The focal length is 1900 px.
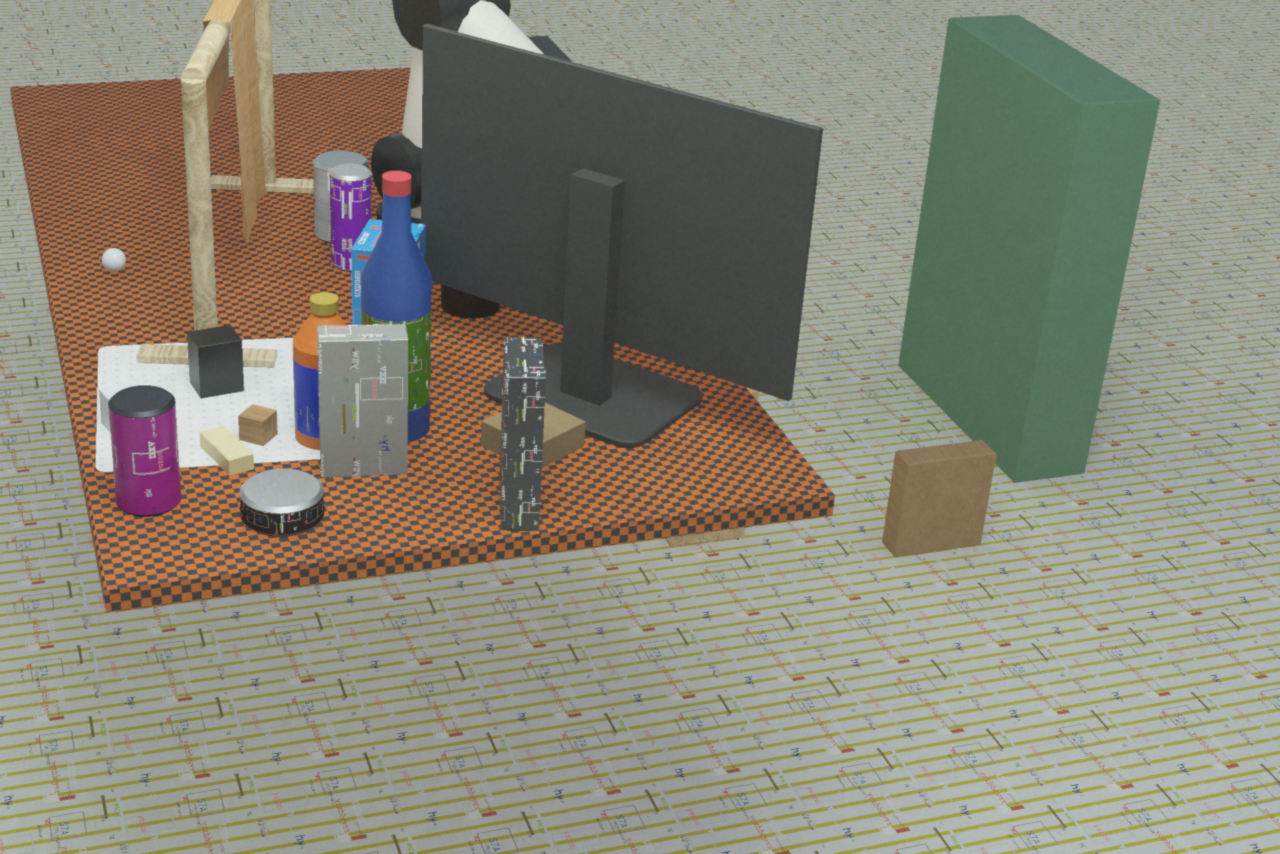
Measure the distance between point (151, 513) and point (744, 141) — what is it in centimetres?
72.1

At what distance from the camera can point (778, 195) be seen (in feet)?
6.529

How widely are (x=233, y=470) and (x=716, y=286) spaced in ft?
1.822

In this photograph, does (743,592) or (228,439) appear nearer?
(228,439)

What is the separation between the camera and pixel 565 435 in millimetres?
2094

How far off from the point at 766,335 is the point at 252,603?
1.500m

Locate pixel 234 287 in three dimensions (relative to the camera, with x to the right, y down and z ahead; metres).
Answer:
(-0.519, -0.178, 2.436)

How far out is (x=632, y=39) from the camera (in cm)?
620.6

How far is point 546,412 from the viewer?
212.6 cm

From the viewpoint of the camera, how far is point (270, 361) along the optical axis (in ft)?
7.354

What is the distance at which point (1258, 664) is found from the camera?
330.1cm

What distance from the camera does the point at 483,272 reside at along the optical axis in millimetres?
2249

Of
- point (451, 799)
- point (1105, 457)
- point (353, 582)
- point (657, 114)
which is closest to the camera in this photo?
point (657, 114)

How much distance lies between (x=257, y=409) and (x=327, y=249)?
0.514 metres

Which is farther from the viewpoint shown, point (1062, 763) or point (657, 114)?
point (1062, 763)

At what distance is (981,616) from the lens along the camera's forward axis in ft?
11.078

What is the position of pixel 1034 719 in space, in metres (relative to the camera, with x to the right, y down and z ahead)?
(0.647, 0.479, 3.121)
